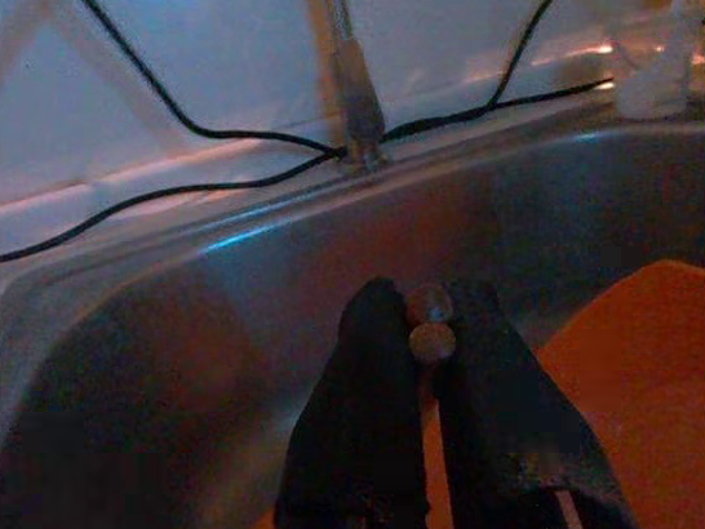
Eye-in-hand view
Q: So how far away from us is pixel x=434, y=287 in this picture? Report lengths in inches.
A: 3.6 inches
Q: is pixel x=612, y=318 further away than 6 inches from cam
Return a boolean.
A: true
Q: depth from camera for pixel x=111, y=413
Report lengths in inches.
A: 10.8 inches
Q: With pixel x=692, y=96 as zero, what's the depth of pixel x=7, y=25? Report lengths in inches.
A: -3.1 inches
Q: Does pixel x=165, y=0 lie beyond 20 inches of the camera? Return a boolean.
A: false
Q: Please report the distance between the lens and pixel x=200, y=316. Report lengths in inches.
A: 13.4 inches
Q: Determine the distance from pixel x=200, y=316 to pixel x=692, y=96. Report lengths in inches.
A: 16.6 inches
